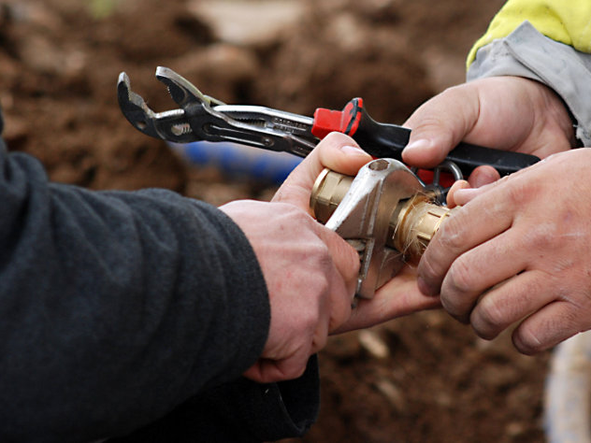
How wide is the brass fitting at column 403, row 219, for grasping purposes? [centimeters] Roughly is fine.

4 cm or so.

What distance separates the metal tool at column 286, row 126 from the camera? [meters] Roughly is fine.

The metal tool at column 286, row 126 sits about 0.61 m away.

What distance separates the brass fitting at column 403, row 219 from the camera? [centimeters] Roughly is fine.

Close to 57 cm.

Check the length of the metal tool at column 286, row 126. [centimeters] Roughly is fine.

My estimate is 25 cm.

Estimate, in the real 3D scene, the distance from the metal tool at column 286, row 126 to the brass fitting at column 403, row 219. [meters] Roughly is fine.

That's roughly 0.10 m.

